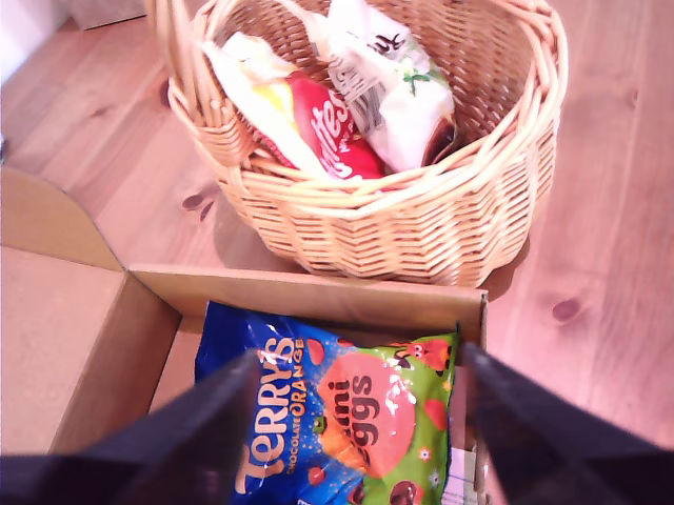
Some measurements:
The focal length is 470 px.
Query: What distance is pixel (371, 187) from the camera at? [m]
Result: Its depth is about 0.20 m.
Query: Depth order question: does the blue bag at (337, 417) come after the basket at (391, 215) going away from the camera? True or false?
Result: True
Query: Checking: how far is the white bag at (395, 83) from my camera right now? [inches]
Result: 9 in, roughly.
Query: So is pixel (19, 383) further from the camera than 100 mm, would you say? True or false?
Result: True
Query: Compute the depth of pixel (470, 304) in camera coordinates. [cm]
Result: Somewhere near 23 cm.
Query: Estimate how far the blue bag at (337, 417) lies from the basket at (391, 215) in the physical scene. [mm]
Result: Looks like 111 mm.
